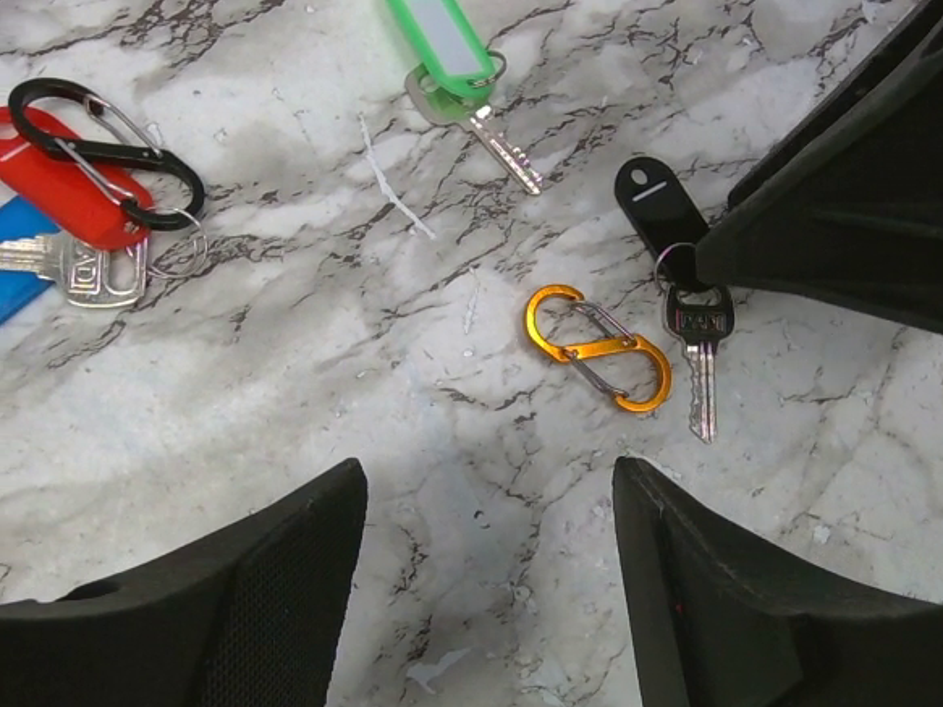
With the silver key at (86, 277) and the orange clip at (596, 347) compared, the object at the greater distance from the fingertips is the silver key.
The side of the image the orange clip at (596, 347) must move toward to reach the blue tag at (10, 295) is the left.
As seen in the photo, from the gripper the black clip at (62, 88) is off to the left.
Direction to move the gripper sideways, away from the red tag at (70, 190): right.
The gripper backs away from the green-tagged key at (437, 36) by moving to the right.
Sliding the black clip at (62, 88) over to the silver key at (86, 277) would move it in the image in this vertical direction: down.
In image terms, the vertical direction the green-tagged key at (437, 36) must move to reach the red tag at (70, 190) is down.
